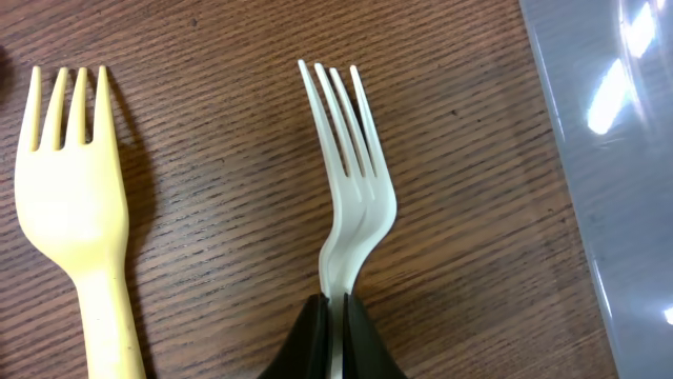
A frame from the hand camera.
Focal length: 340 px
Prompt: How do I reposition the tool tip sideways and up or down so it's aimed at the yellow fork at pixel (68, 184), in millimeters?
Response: 66 left, then 37 up

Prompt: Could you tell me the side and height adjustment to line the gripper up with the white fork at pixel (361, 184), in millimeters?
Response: 8 right, then 30 up

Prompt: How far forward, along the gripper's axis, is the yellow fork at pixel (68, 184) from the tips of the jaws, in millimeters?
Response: 5

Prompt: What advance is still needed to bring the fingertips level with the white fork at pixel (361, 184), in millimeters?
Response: 19

